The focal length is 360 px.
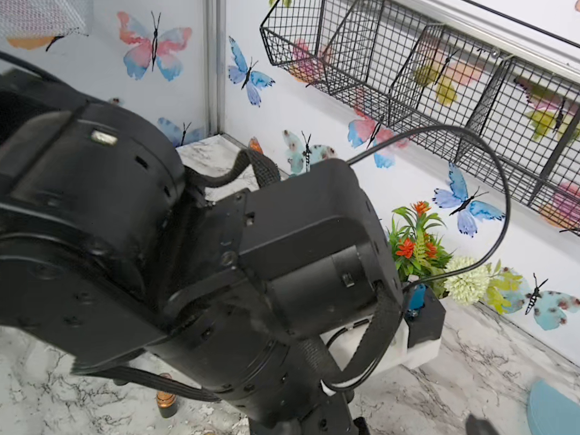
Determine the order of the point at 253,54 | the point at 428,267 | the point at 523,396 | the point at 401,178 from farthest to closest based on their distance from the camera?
the point at 253,54
the point at 401,178
the point at 523,396
the point at 428,267

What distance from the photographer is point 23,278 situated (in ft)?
0.404

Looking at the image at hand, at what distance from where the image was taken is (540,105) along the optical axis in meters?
0.476

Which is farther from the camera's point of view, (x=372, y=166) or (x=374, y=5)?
(x=372, y=166)

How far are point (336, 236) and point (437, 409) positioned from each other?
1.513 feet

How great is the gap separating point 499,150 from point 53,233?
588 mm

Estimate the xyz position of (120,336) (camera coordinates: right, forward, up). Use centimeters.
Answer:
(-5.5, 13.8, -3.8)

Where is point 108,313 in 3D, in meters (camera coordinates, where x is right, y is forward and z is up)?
(-0.056, 0.131, -0.029)

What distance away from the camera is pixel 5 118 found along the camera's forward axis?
0.475 ft

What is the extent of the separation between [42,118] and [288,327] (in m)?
0.110

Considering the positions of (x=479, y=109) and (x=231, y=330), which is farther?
(x=479, y=109)

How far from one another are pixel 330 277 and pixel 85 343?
0.287 ft

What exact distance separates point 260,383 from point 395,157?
58.4 cm

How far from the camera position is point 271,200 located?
15.6cm

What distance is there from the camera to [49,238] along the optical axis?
0.395 ft

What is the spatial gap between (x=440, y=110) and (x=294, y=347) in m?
0.507

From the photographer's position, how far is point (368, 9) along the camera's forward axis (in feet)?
1.908

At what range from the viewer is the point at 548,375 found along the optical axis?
52.4 centimetres

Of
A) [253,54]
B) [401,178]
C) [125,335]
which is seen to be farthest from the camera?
[253,54]

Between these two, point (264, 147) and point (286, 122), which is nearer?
point (286, 122)

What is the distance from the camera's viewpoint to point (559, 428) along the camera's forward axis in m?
0.445

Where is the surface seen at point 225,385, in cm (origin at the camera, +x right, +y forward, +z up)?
(-2.8, 17.4, -7.3)

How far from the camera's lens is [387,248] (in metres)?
0.156
